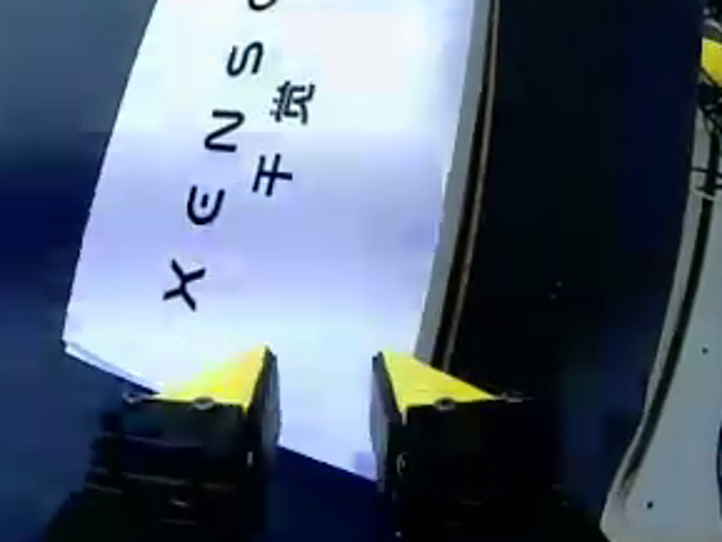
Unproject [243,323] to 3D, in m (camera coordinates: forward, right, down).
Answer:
(0.161, -0.036, 0.017)

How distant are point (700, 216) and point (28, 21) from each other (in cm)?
96.4

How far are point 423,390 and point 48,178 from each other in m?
0.237

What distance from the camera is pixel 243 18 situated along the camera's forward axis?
175 mm

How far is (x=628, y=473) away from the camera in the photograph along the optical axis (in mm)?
789

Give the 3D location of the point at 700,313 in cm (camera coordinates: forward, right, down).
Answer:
(76.6, 57.4, 10.2)

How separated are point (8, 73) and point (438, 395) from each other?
31.6cm

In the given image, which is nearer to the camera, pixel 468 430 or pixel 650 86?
pixel 468 430

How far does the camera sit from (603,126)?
0.190 meters

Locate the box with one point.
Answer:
(296, 121)

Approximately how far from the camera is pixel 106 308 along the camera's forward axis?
0.181 meters

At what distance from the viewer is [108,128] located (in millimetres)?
237

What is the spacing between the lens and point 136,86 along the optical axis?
188 mm

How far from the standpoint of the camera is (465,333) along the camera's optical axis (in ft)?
0.650

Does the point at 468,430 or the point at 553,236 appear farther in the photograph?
the point at 553,236

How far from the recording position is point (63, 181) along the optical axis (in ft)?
0.792

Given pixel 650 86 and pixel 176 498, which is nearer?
pixel 176 498
